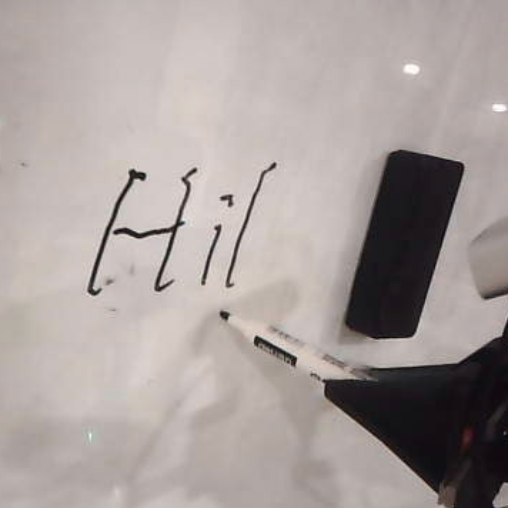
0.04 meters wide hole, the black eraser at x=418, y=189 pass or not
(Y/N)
N
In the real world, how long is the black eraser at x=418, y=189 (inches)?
I make the black eraser at x=418, y=189 about 4.8 inches.
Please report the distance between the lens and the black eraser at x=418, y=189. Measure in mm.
Roughly 420 millimeters.
